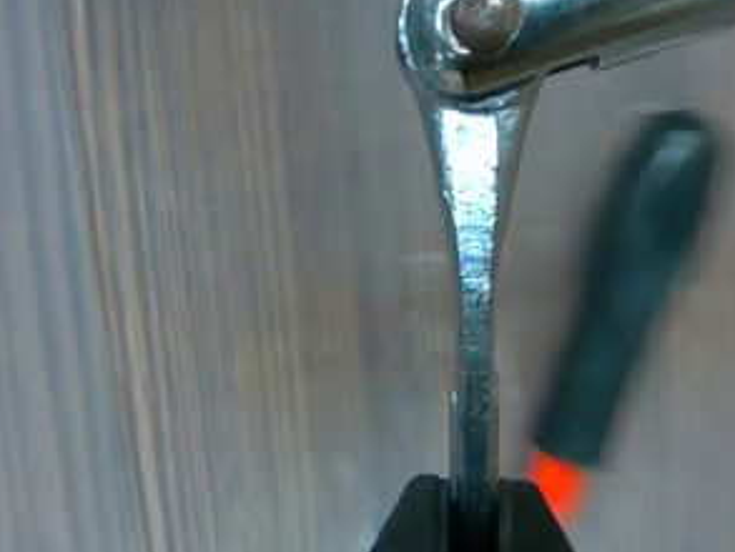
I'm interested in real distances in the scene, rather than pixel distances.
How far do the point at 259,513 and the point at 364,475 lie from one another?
26mm

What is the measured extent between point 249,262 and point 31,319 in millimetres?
49

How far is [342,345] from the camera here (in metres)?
0.185

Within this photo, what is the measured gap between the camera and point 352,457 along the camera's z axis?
19.0 centimetres

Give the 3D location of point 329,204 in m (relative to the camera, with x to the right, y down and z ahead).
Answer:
(-0.008, -0.016, 0.179)

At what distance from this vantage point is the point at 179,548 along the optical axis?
197mm

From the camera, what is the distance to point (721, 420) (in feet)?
0.600

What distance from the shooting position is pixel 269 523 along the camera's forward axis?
195 millimetres

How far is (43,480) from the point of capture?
0.196 m

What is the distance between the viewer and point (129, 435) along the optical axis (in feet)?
0.631

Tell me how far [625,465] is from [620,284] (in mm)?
43

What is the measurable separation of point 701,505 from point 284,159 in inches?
4.92

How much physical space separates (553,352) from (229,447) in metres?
0.076

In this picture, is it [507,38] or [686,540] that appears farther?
[686,540]

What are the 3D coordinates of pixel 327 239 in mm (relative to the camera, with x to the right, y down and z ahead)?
(-8, -8, 181)

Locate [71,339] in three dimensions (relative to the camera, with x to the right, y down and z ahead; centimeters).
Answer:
(-6.4, 1.4, 18.9)

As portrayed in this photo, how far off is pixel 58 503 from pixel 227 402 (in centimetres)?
4.5

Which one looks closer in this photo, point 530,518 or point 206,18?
point 530,518

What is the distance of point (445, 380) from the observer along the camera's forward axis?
0.185 meters

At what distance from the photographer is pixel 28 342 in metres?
0.190

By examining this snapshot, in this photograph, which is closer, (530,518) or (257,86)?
(530,518)
